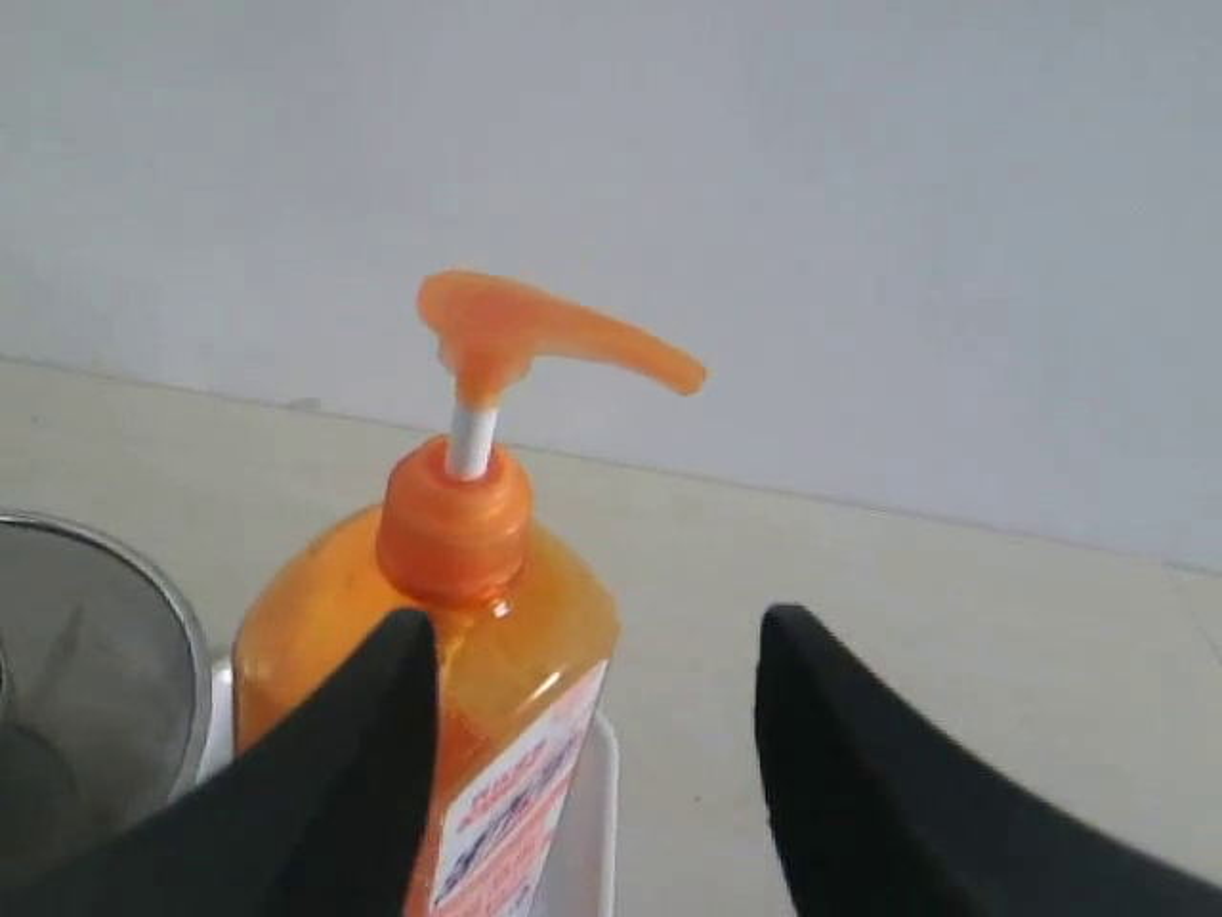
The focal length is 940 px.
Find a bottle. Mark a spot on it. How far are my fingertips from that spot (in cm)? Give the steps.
Where the fingertips would meet: at (603, 669), depth ~ 12.0 cm
Bottle: at (451, 545), depth ~ 21.5 cm
Forward = object depth - fingertip depth = 21.5 - 12.0 = 9.5 cm
Right of the fingertips ~ -3.5 cm
Down from the fingertips ~ -0.3 cm
Distance = sqrt(forward**2 + right**2 + down**2) = sqrt(9.5**2 + (-3.5)**2 + (-0.3)**2) = 10.1 cm
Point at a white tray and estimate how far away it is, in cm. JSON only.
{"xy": [579, 877], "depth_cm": 40.3}
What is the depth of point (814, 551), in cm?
61.2
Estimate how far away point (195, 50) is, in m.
0.501
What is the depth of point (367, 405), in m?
0.631
